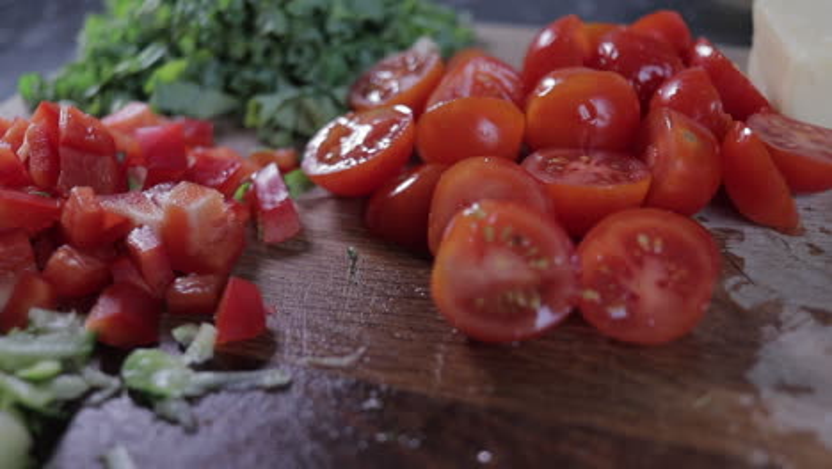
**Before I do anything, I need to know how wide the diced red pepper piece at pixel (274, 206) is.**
0.4 in.

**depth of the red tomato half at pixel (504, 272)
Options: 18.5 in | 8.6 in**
8.6 in

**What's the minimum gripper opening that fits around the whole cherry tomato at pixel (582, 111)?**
1.0 in.

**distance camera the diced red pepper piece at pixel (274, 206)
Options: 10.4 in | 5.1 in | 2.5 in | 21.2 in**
10.4 in

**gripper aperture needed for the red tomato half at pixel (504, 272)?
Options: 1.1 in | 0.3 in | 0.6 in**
1.1 in

